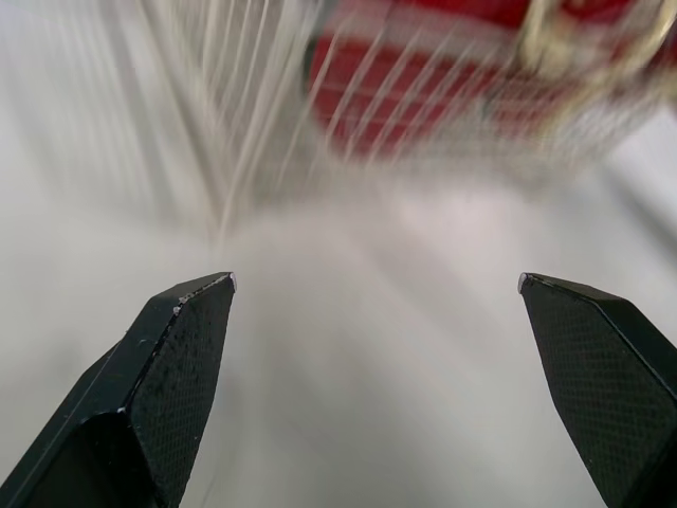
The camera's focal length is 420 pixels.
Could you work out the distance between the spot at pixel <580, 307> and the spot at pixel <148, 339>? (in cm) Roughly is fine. 8
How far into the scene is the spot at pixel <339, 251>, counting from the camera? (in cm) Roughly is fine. 18
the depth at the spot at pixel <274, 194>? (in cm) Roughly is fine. 19
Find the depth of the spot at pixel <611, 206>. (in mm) 309
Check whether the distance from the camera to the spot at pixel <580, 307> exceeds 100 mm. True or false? False.
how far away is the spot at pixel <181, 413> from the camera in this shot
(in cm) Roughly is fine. 7
